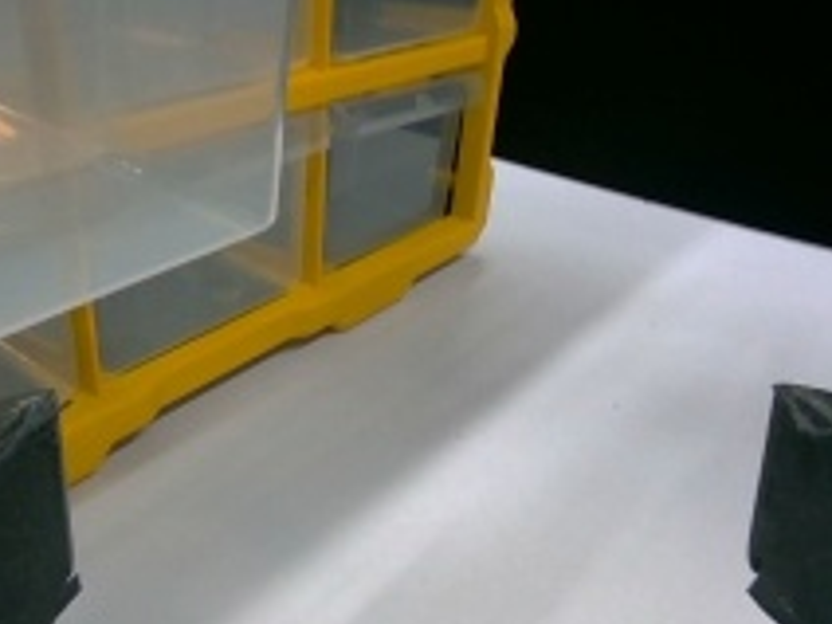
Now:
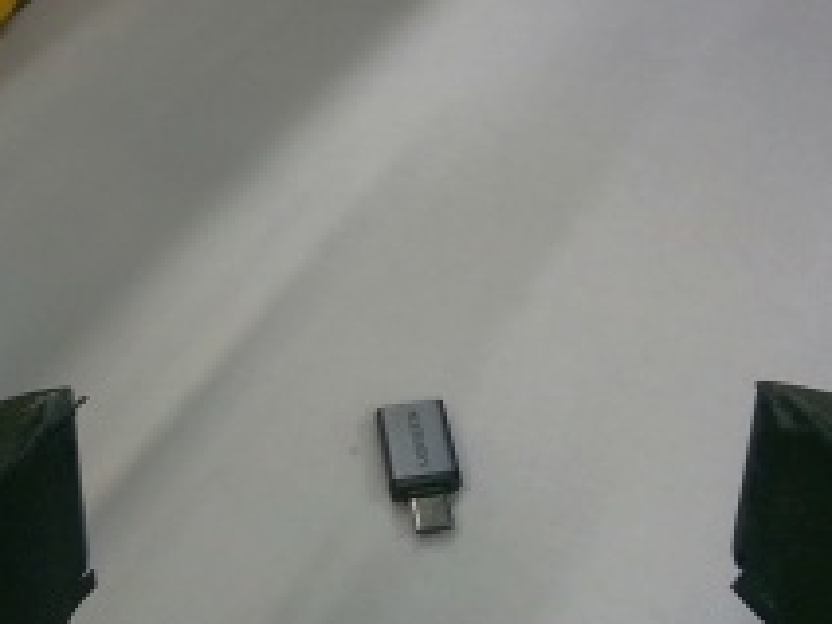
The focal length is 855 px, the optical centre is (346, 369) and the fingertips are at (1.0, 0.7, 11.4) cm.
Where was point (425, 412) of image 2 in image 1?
out of view
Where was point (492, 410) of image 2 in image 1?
out of view
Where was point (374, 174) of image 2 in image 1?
[408, 558]
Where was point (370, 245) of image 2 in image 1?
[403, 608]
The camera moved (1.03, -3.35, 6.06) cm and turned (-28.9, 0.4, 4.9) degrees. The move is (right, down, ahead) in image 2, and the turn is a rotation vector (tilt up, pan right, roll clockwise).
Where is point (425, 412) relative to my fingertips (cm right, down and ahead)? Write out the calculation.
In image 1: out of view, so can't triangulate
Depth by eye ≈ 17.3 cm
Right of the camera = (x - centre x) · depth / focal length = (425 - 346) · 17.3 / 855 = 1.6 cm
Down from the camera = (y - centre y) · depth / focal length = (412 - 369) · 17.3 / 855 = 0.9 cm
From the fingertips = (right, down, depth) - fingertips = (1.6, 0.9, 17.3) - (1.0, 0.7, 11.4) = (0.6, 0.2, 5.9) cm
Between the fingers? no
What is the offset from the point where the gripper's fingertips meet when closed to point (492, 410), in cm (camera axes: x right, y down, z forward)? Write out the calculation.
In image 1: out of view, so can't triangulate
Depth by eye ≈ 18.2 cm
Right of the camera = (x - centre x) · depth / focal length = (492 - 346) · 18.2 / 855 = 3.1 cm
Down from the camera = (y - centre y) · depth / focal length = (410 - 369) · 18.2 / 855 = 0.9 cm
From the fingertips = (right, down, depth) - fingertips = (3.1, 0.9, 18.2) - (1.0, 0.7, 11.4) = (2.1, 0.2, 6.8) cm
Between the fingers? no
